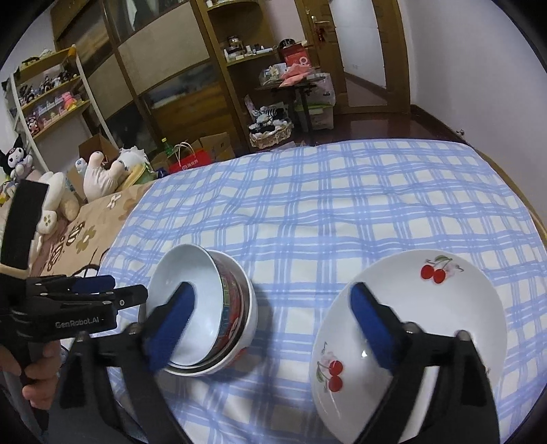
At what distance from the camera does pixel <213, 278> appear in centimeters? No need to be exact.
Answer: 21 cm
Pixel <289, 188> — depth in centimeters? No need to be exact.
Answer: 35 cm
Would you say pixel <359, 333> or pixel <280, 293> is farther from the camera?
Answer: pixel <280, 293>
What's the 3D distance pixel <224, 88> to pixel <445, 236> in centimeters? No need to be exact.
Answer: 136 cm
Depth comparison between pixel <224, 88> and pixel <246, 263>: which is farther?
Answer: pixel <224, 88>
Along the viewing direction, how far away is pixel <445, 236> in centimeters? No need to be exact.
Answer: 20 cm
How far apart, point to point, are pixel <289, 188> and pixel <246, 263> in centimeters? No need to be exact.
Answer: 16 cm
how far away is pixel <359, 333> from pixel <280, 293>
[centimeters] No need to be exact.
Answer: 9 cm
